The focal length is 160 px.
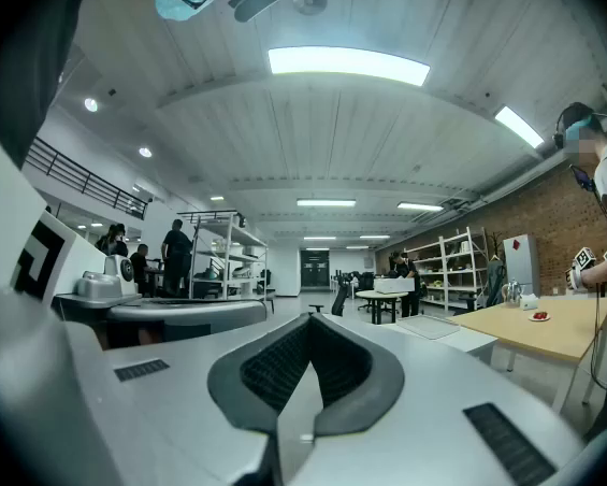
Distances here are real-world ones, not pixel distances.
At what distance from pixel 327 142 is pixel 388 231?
16.570ft

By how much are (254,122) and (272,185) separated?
134.9cm

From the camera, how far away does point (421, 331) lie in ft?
2.51

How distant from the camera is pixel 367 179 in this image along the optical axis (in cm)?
284.4

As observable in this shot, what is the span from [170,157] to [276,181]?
195.5 cm

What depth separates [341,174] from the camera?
9.034 ft

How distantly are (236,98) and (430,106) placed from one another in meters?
2.15

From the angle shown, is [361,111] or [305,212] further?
[305,212]

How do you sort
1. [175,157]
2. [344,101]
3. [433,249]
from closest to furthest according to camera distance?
[344,101], [175,157], [433,249]

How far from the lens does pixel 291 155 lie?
7.511 ft

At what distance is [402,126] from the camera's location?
60.85 inches

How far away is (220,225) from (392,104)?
2764mm

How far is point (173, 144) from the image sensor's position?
184.3 cm

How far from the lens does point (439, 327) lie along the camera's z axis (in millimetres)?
773

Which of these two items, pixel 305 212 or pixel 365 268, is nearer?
pixel 305 212

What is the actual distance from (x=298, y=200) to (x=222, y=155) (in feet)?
5.12

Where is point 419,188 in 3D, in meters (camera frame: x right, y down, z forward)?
(2.406, -1.119, 2.799)

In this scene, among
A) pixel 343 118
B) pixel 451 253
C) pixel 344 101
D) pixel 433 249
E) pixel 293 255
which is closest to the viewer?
pixel 344 101

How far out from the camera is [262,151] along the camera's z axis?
2190mm

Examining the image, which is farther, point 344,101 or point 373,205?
point 373,205

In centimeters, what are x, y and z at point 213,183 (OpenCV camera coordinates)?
(-171.4, -110.8, 274.9)

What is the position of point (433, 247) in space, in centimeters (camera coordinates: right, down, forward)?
(412.9, 19.1, 428.7)

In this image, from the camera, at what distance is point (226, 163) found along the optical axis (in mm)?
2450
